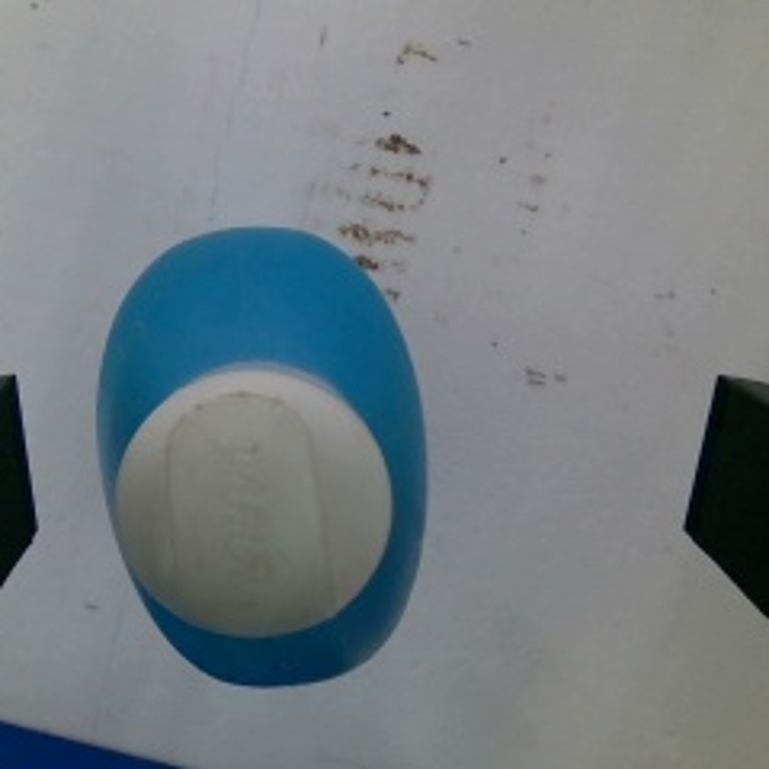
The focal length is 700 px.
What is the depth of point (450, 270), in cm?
26.4
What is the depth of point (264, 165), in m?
0.258
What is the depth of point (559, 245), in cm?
26.3
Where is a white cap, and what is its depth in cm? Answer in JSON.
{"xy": [254, 495], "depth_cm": 7.2}
